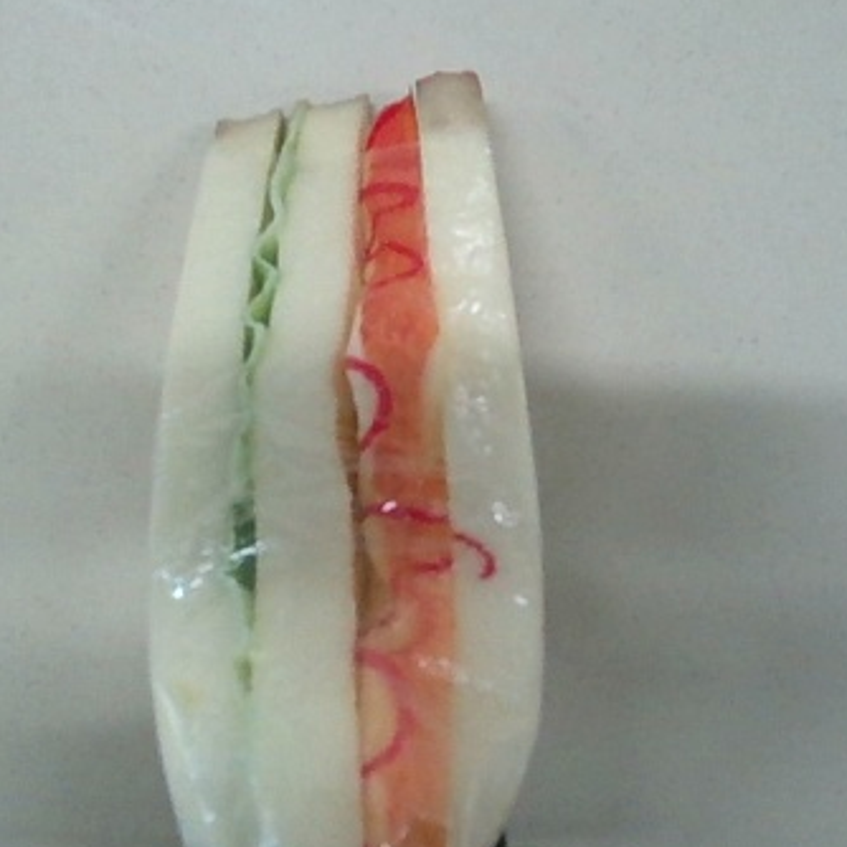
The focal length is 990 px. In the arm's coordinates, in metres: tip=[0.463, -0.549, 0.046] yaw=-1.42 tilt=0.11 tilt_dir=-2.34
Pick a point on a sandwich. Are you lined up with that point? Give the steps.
Sandwich: pixel (346, 554)
Where the gripper would land: (370, 804)
Gap right in the picture ≈ -0.001 m
Gap up in the picture ≈ 0.055 m
Picture right, in the arm's axes = (cos(yaw), sin(yaw)) = (cos(-1.42), sin(-1.42)) = (0.150, -0.989)
Picture up, in the arm's axes = (-sin(yaw), cos(yaw)) = (0.989, 0.150)
Move = gap right × picture right + gap up × picture up = -0.001 × (0.150, -0.989) + 0.055 × (0.989, 0.150) = (0.054, 0.009) m
Goal = tip + move = (0.463, -0.549) + (0.054, 0.009) = (0.517, -0.540) m
Distance to move = √(0.054² + 0.009²) = 0.055 m
Lined up (within 0.02 m)? 0.055 ≥ 0.02, so no
